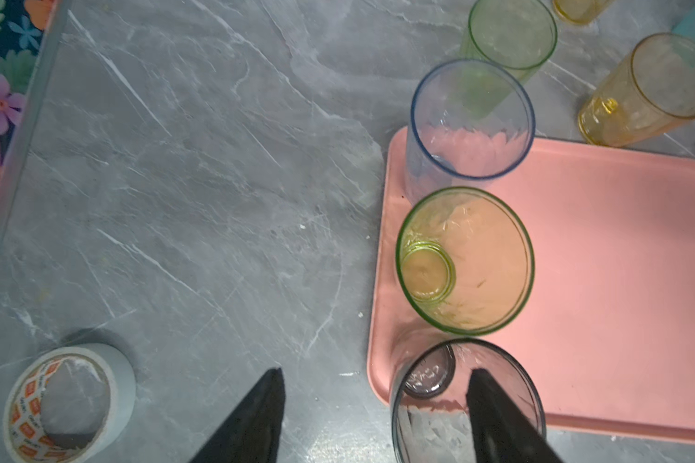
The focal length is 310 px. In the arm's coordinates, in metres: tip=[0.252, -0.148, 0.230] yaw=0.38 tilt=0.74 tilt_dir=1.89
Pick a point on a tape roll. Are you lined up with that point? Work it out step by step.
Tape roll: at (31, 447)
Going straight down, the gripper lands at: (363, 330)
Offset right in the picture ≈ -0.280 m
Offset up in the picture ≈ -0.083 m
Picture right, in the arm's axes = (cos(yaw), sin(yaw)) = (cos(0.38), sin(0.38)) = (0.929, 0.371)
Picture up, in the arm's axes = (-sin(yaw), cos(yaw)) = (-0.371, 0.929)
Move = offset right × picture right + offset up × picture up = -0.280 × (0.929, 0.371) + (-0.083) × (-0.371, 0.929) = (-0.229, -0.181) m
New position = tip + move = (0.252, -0.148) + (-0.229, -0.181) = (0.023, -0.329) m
Distance to move = √((-0.229)² + (-0.181)²) = 0.292 m
Lined up (within 0.02 m)? 0.292 ≥ 0.02, so no
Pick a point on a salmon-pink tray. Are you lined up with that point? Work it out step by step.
Salmon-pink tray: at (627, 337)
Going straight down, the gripper lands at: (363, 330)
Offset right in the picture ≈ 0.269 m
Offset up in the picture ≈ -0.009 m
Picture right, in the arm's axes = (cos(yaw), sin(yaw)) = (cos(0.38), sin(0.38)) = (0.929, 0.371)
Picture up, in the arm's axes = (-sin(yaw), cos(yaw)) = (-0.371, 0.929)
Move = offset right × picture right + offset up × picture up = 0.269 × (0.929, 0.371) + (-0.009) × (-0.371, 0.929) = (0.253, 0.091) m
New position = tip + move = (0.252, -0.148) + (0.253, 0.091) = (0.505, -0.057) m
Distance to move = √(0.253² + 0.091²) = 0.269 m
Lined up (within 0.02 m)? 0.269 ≥ 0.02, so no
